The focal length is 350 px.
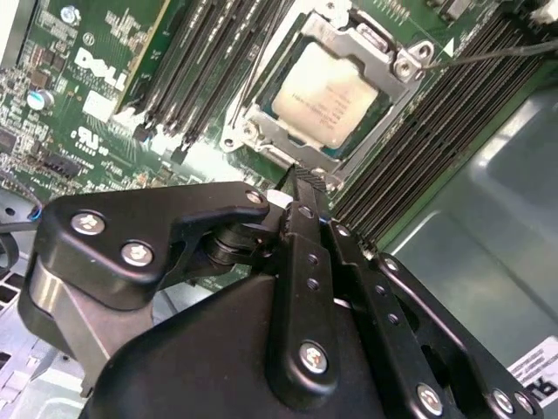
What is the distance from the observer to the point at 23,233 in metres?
0.229

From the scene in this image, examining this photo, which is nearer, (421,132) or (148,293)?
(148,293)

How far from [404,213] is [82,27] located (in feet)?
0.658

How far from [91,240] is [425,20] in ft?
0.579

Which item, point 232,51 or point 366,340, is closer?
point 366,340

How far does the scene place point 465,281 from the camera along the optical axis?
16.4cm

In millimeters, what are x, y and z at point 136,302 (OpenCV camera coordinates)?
(-29, 19, 70)

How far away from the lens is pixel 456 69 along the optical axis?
0.578 feet

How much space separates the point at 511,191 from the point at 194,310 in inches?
6.58

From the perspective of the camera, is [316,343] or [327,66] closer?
[316,343]

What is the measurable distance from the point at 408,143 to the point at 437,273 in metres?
0.073

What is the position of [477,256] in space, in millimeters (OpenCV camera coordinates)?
(96, 24, 165)

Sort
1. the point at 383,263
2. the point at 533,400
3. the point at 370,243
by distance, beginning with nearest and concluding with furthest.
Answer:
1. the point at 533,400
2. the point at 383,263
3. the point at 370,243

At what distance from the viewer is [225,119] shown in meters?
0.185

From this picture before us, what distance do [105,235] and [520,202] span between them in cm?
17.5

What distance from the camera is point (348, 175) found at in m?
0.200

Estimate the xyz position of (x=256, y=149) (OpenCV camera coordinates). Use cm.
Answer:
(-1.1, -3.1, 18.9)

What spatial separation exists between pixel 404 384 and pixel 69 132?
0.649ft

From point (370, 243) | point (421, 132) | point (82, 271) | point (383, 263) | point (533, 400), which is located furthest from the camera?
point (370, 243)

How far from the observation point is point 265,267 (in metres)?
0.115

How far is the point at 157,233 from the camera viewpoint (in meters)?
0.079

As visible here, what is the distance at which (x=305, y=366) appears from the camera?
0.204 feet

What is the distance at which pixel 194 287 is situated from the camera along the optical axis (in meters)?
0.252
